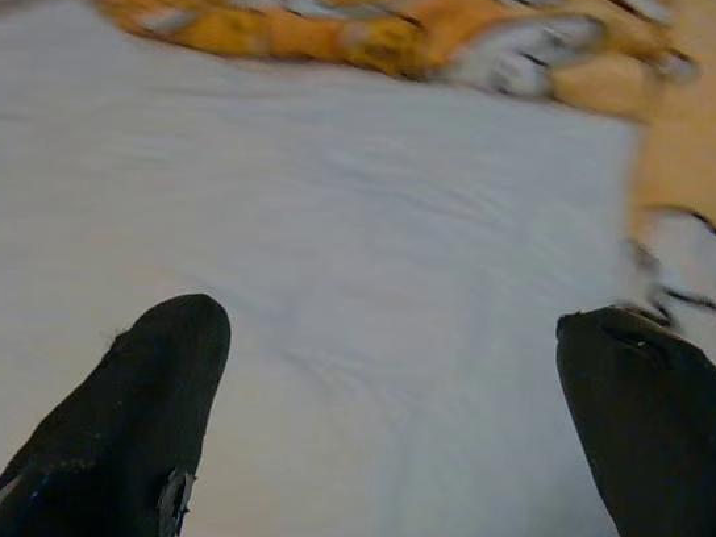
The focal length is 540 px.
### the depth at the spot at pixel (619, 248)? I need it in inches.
14.5

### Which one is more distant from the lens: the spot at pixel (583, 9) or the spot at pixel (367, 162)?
spot at pixel (583, 9)

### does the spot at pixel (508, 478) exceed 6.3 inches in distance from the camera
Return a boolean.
true

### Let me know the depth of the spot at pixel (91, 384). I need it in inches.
2.7

